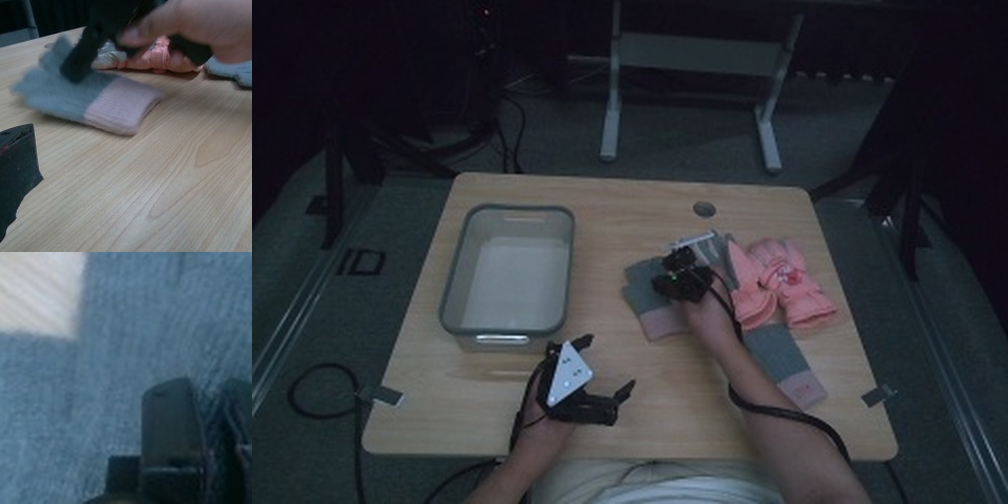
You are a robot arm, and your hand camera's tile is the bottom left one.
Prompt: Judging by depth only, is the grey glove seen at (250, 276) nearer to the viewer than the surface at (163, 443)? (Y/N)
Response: N

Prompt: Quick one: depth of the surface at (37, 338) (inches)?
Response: 5.7 inches

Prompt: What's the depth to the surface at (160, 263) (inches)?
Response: 5.5 inches

